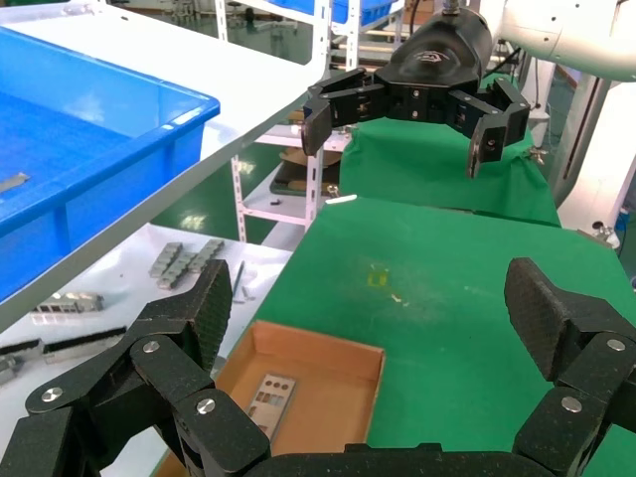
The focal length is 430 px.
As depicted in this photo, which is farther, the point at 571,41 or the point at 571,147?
the point at 571,147

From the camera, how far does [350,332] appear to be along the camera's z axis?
0.639 metres

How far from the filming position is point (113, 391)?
0.335ft

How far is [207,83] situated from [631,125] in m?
1.669

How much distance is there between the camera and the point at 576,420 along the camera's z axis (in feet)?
0.255

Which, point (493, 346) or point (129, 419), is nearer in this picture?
point (129, 419)

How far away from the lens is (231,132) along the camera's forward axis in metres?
0.531

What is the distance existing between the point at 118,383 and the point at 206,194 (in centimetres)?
239.5

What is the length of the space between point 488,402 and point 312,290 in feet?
1.030

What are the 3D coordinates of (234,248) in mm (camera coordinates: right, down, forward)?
(-191, 24, 1002)

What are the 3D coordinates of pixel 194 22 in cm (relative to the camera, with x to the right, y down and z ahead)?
(-155.4, -272.5, 552.4)

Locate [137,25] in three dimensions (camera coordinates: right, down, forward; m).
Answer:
(-0.338, -0.400, 0.826)

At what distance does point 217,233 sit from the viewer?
211.6 centimetres

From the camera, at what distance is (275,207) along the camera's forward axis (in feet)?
6.135

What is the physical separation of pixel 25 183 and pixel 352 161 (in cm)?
115.0

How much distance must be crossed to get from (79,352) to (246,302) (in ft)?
0.957

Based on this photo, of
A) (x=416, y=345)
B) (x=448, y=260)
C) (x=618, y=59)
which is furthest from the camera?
(x=448, y=260)

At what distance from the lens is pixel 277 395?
1.771 feet

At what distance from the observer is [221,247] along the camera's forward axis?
997mm

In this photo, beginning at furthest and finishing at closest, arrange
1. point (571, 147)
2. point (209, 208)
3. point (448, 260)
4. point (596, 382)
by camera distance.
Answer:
point (209, 208), point (571, 147), point (448, 260), point (596, 382)

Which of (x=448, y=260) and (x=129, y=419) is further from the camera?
(x=448, y=260)

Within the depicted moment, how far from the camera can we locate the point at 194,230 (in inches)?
83.55

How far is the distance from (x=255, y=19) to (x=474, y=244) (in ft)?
20.533
